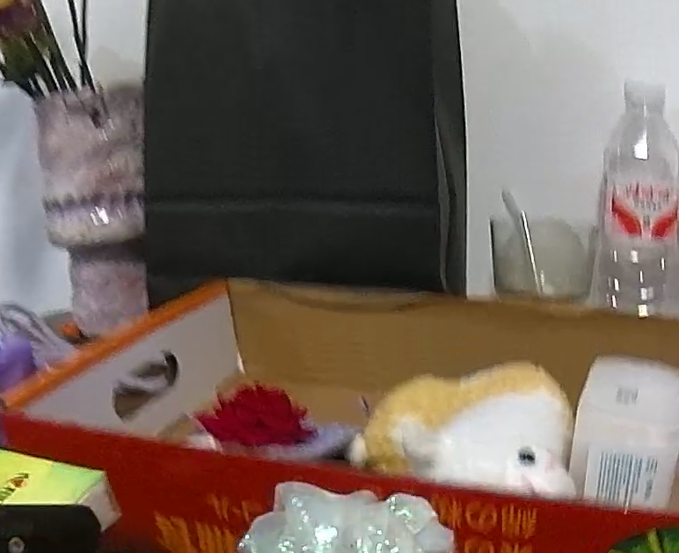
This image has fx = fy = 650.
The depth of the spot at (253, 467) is 8.7 inches.
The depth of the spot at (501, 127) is 21.2 inches.
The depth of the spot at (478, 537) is 7.8 inches.
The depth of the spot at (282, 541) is 4.9 inches.
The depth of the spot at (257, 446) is 12.2 inches.
